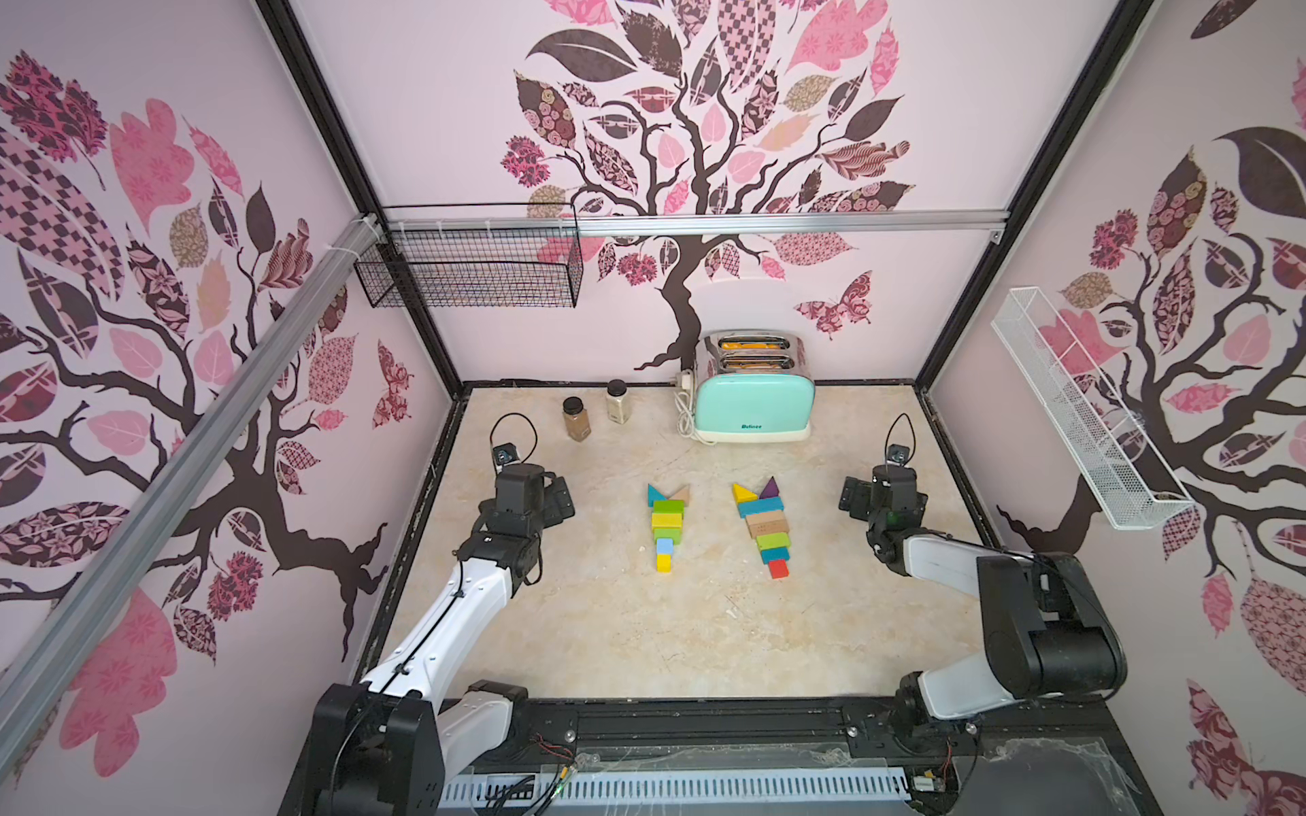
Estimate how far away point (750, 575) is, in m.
0.923
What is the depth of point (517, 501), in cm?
64.3
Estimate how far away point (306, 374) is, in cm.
77.0
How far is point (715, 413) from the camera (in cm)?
106.6
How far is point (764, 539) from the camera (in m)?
0.960
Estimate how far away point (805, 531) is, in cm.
98.2
